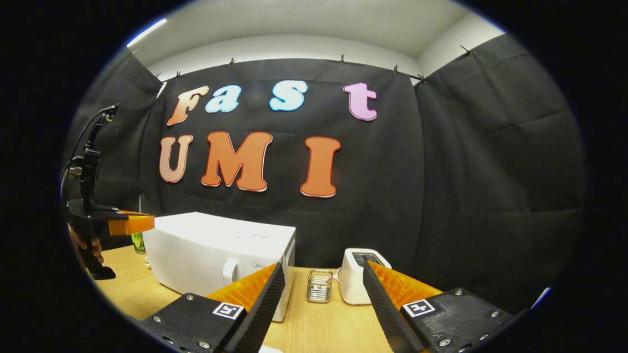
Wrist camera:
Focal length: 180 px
closer one? the white toaster at [356, 278] / the microwave oven at [214, 253]
Answer: The microwave oven
closer one? the spot at pixel [358, 268] / the spot at pixel [346, 124]
Answer: The spot at pixel [358, 268]
Tell me the distance from the viewpoint to the spot at pixel [446, 90]. I need it in mm.
Answer: 696 millimetres
How far away does the spot at pixel [266, 75] sit from the point where this was shot? I need it in mm.
Answer: 858 millimetres
Looking at this photo, what's the depth of the spot at pixel [270, 70]? I need it in mm.
Answer: 868 millimetres
Work out how far the microwave oven at [214, 253] is from the white toaster at [356, 278]. I need it in mm.
Answer: 359 millimetres
Compute the depth of the spot at pixel [333, 119] in camera coordinates. I need it in mm.
Answer: 822 millimetres
Range to the spot at pixel [280, 142]? I need it in mm.
Answer: 794 millimetres
